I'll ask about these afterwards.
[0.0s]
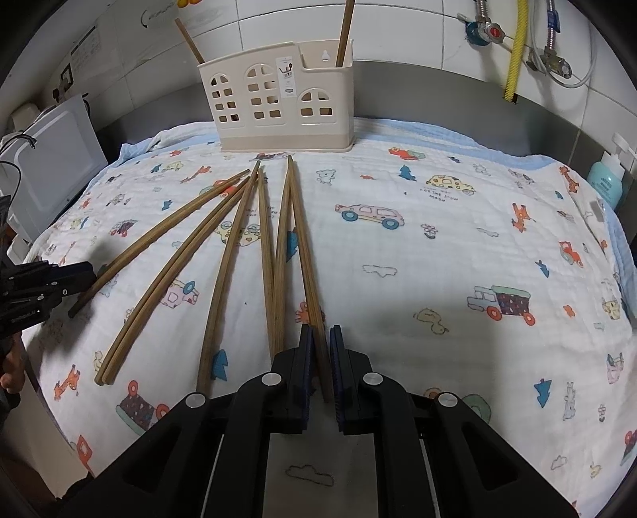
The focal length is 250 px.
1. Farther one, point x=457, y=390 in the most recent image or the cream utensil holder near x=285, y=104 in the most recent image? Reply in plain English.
Between the cream utensil holder near x=285, y=104 in the most recent image and point x=457, y=390 in the most recent image, the one that lies farther from the camera is the cream utensil holder near x=285, y=104 in the most recent image.
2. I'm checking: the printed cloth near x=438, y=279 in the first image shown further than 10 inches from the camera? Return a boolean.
false
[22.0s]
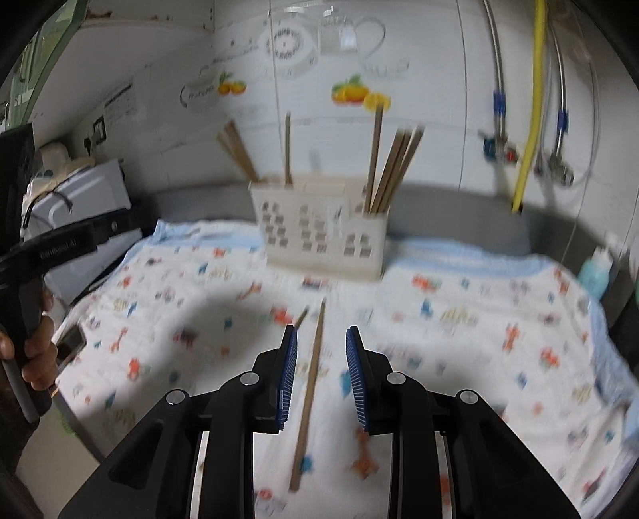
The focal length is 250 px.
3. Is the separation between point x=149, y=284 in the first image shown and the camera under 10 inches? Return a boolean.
true
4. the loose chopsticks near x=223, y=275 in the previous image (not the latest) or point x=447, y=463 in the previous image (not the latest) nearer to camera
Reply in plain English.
Between the loose chopsticks near x=223, y=275 in the previous image (not the latest) and point x=447, y=463 in the previous image (not the latest), the lens is nearest to point x=447, y=463 in the previous image (not the latest).
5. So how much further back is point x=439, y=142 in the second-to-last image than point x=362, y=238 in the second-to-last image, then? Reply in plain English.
Point x=439, y=142 in the second-to-last image is more remote from the camera than point x=362, y=238 in the second-to-last image by 4.6 inches.
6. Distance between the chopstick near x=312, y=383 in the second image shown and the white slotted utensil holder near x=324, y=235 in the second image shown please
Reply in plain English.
The actual distance between the chopstick near x=312, y=383 in the second image shown and the white slotted utensil holder near x=324, y=235 in the second image shown is close to 7.6 inches.
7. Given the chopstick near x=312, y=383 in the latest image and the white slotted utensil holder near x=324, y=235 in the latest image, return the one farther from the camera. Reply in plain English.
From the camera's viewpoint, the farther of the chopstick near x=312, y=383 in the latest image and the white slotted utensil holder near x=324, y=235 in the latest image is the white slotted utensil holder.
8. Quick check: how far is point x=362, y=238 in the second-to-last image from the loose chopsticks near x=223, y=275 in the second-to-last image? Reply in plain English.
A straight line from point x=362, y=238 in the second-to-last image to the loose chopsticks near x=223, y=275 in the second-to-last image would be 4.0 inches long.
